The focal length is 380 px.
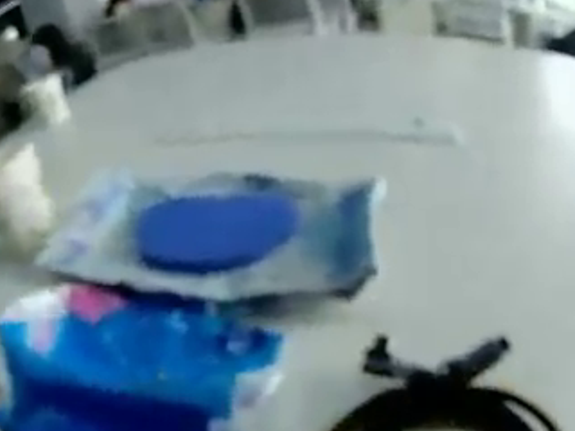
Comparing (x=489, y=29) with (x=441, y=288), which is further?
(x=489, y=29)

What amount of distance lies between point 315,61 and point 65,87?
2731 millimetres

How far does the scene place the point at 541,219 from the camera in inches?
9.02

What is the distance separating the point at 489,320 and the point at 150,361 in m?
0.167

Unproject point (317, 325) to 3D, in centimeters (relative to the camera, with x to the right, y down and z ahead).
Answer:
(1.5, 5.2, 17.9)

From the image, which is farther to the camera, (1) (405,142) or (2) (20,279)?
(1) (405,142)

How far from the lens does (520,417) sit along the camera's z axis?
11.7 cm

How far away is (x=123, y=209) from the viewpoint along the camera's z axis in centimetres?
26.8

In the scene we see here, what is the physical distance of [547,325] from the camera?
162mm

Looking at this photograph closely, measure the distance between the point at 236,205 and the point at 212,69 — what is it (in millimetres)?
478

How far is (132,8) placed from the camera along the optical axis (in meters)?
2.192

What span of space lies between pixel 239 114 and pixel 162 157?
11.0 cm

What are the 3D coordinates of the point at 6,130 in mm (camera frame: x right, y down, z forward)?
(-3302, -1206, 3658)

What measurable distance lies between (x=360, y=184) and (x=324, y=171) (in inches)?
2.16

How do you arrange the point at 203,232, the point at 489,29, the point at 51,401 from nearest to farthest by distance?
the point at 51,401, the point at 203,232, the point at 489,29

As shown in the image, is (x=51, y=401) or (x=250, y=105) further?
(x=250, y=105)

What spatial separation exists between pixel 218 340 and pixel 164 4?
2.458 metres

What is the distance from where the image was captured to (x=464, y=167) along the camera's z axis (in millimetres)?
287

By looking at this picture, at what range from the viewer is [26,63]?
91.34 inches

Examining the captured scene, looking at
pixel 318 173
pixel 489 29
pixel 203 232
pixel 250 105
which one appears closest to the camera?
pixel 203 232

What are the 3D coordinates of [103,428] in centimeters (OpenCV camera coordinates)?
(-7.5, 8.7, 12.7)

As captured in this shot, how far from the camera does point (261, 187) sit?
273mm

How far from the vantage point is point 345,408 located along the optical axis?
0.141 meters
